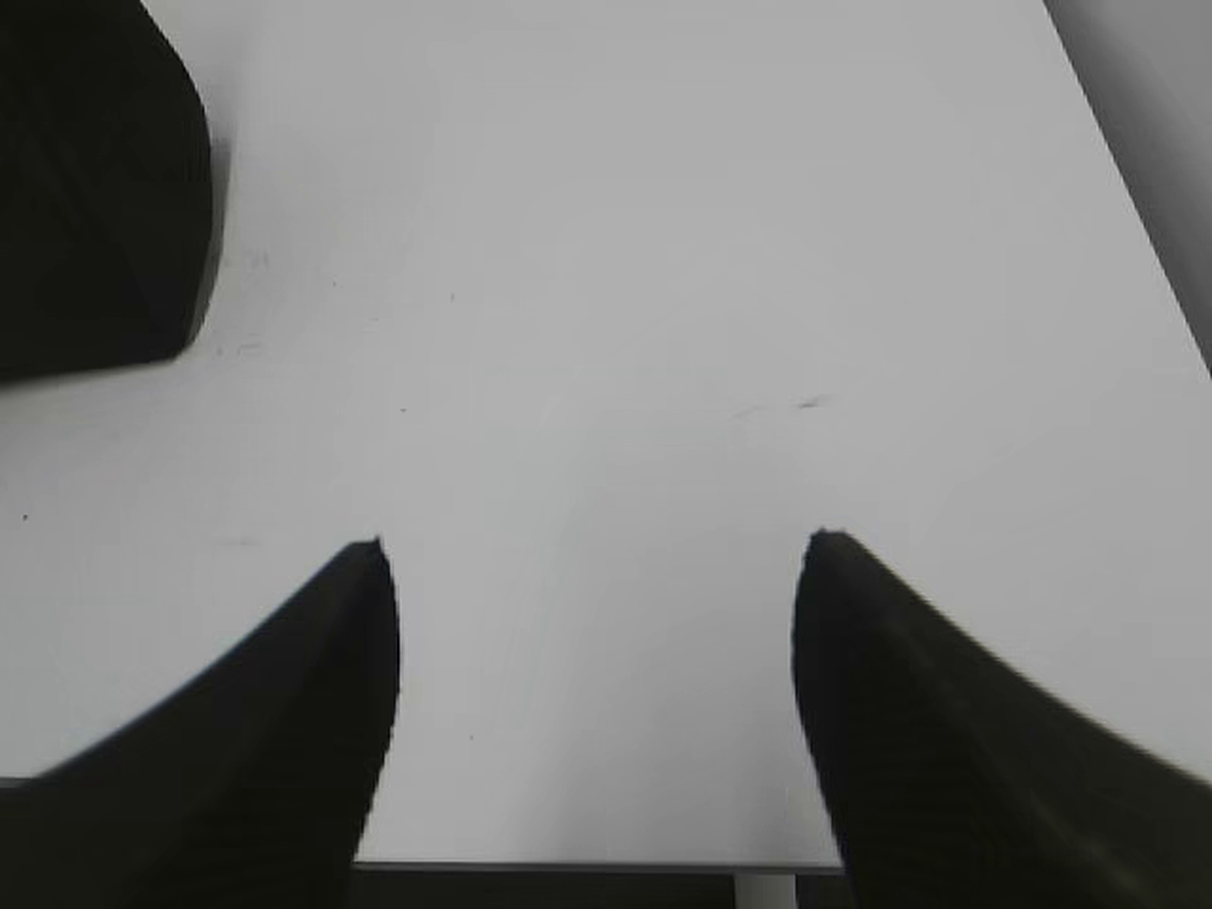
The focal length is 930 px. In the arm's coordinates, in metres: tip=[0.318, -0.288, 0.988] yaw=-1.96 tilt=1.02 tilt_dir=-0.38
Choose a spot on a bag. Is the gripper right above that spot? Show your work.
Bag: at (93, 190)
Where the gripper would land: (607, 877)
Error right in the image: about -0.190 m
Error up in the image: about 0.229 m
Image right, in the arm's axes = (cos(yaw), sin(yaw)) = (cos(-1.96), sin(-1.96)) = (-0.379, -0.925)
Image up, in the arm's axes = (-sin(yaw), cos(yaw)) = (0.925, -0.379)
Move = error right * image right + error up * image up = -0.190 * (-0.379, -0.925) + 0.229 * (0.925, -0.379) = (0.284, 0.089) m
Goal = tip + move = (0.318, -0.288) + (0.284, 0.089) = (0.602, -0.199) m
Length of the move = sqrt(0.284^2 + 0.089^2) = 0.298 m
Lined up (within 0.02 m)? 0.298 >= 0.02, so no
